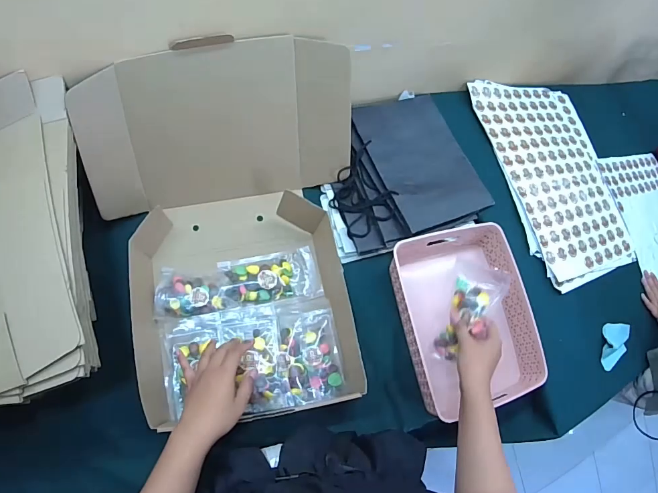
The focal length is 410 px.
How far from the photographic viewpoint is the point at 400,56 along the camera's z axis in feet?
2.561

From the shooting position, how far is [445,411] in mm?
631

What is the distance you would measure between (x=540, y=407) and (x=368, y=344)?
1.140ft

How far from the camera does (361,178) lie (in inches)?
30.65

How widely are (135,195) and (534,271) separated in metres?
0.790

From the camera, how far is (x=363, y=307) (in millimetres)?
730

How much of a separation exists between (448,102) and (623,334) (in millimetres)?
679

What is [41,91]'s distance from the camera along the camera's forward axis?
49.6 cm

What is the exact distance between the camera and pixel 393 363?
69.8 centimetres

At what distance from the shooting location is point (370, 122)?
0.821 meters

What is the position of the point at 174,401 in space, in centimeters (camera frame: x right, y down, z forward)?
(-24.3, 25.4, 59.5)

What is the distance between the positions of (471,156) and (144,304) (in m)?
0.710

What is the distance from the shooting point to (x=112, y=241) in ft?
2.273

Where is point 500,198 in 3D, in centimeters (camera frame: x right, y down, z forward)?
(36.3, -9.5, 81.0)

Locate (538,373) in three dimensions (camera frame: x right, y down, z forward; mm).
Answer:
(383, 237, 656)

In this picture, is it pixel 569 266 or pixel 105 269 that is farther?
pixel 569 266

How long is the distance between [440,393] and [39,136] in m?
0.787

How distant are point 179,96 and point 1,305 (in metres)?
0.440

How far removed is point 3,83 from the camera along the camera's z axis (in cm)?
45.7
